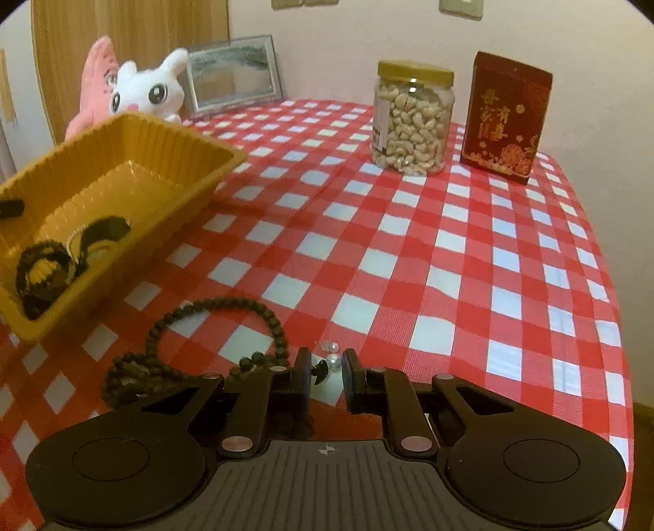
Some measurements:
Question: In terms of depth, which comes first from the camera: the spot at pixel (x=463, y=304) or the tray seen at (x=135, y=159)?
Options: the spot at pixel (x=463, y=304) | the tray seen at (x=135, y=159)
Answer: the spot at pixel (x=463, y=304)

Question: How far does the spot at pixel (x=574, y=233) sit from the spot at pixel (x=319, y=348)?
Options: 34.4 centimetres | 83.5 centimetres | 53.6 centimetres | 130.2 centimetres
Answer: 34.4 centimetres

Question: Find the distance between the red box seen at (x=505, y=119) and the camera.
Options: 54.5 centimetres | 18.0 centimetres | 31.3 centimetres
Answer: 31.3 centimetres

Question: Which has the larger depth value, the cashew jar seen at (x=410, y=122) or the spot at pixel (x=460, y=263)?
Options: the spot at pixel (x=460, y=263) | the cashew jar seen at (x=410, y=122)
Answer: the cashew jar seen at (x=410, y=122)

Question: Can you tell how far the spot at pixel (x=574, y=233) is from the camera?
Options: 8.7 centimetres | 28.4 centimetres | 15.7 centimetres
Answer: 28.4 centimetres

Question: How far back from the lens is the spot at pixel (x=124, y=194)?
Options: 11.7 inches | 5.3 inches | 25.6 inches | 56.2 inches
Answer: 11.7 inches

